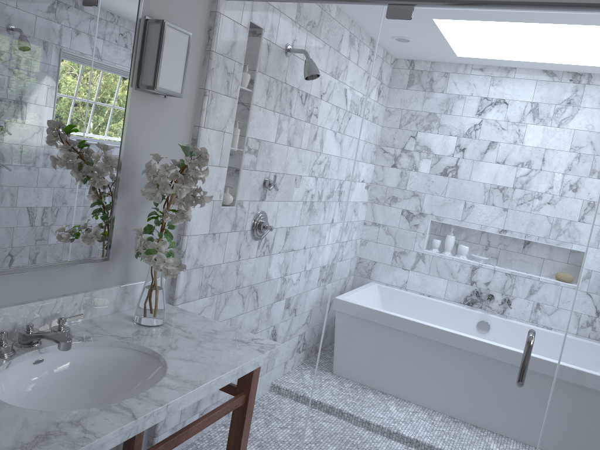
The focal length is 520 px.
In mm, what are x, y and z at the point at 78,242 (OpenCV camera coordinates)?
(-772, 60, 1814)

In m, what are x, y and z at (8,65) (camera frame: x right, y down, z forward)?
(-0.82, -0.45, 1.46)

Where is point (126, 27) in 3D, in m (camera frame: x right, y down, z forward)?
(-0.60, -0.69, 1.80)

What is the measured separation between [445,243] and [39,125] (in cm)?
496

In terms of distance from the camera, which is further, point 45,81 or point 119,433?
point 45,81

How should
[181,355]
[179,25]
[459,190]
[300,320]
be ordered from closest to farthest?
1. [181,355]
2. [179,25]
3. [300,320]
4. [459,190]

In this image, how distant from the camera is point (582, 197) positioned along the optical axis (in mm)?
5665

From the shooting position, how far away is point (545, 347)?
5.14 metres

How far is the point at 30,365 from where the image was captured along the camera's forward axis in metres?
1.61

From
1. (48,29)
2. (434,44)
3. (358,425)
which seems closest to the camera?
(48,29)

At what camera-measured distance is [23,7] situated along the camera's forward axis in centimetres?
147

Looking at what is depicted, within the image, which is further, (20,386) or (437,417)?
(437,417)

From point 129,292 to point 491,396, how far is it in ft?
11.6

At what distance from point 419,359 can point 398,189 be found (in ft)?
7.50

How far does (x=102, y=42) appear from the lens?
5.67ft

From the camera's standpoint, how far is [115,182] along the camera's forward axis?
1.90m

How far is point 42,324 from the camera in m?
1.76

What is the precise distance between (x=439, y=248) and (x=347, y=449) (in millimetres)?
2661

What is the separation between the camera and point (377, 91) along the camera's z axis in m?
6.72

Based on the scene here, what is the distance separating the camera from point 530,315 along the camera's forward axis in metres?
5.31

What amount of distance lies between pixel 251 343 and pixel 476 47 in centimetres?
577

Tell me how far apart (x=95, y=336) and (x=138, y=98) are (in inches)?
34.7

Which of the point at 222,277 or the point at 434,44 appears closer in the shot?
the point at 222,277
